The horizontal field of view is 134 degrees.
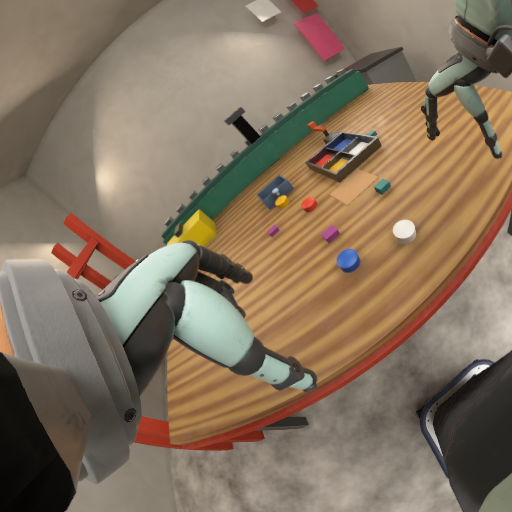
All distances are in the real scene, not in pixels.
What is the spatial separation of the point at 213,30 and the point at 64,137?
2.420 metres

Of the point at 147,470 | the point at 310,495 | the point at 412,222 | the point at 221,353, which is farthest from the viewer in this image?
the point at 147,470

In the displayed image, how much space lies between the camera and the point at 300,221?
2.433 ft

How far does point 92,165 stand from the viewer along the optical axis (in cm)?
222.9

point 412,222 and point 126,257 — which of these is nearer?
point 412,222

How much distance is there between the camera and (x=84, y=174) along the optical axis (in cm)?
224.8

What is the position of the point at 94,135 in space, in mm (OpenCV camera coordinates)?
(-2124, -1585, 2030)

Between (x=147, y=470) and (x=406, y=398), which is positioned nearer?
(x=406, y=398)

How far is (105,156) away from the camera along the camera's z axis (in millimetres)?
2234

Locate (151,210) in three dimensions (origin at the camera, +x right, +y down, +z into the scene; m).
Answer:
(-1.479, -0.644, 2.825)

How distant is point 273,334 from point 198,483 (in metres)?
1.791

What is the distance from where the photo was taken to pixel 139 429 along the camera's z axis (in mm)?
623

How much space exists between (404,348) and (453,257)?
874 millimetres

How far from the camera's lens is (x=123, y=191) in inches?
100.94

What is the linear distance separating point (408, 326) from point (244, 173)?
3.683ft

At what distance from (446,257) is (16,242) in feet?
10.745

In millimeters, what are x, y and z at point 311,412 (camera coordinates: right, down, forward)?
(329, 927, 1043)

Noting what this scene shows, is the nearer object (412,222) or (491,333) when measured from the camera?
(412,222)

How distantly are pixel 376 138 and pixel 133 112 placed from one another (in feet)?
9.188

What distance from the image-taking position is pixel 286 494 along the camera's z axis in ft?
2.399

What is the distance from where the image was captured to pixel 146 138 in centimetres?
229.3

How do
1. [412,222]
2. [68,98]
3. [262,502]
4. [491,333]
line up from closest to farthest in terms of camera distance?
[412,222] → [491,333] → [262,502] → [68,98]

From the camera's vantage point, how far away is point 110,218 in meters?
2.697
